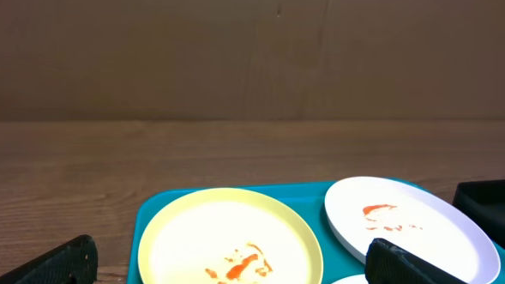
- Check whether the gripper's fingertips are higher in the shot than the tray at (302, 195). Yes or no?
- No.
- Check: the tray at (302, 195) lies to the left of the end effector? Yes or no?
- no
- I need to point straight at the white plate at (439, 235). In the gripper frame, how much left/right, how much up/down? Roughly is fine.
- The in-plane displacement from the gripper axis to the white plate at (439, 235) amounts to 259mm right and 173mm down.
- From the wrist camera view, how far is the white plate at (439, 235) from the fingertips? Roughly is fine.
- Distance from the fingertips to the white plate at (439, 235): 366mm.
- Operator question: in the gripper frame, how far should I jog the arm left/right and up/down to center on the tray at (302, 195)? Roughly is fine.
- Aligning the claw with the tray at (302, 195) in the tool frame takes 101mm right and 160mm down.
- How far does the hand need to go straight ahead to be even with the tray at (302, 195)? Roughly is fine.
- In the pointing direction, the distance still to close between the jaws and the tray at (302, 195) is 261mm.
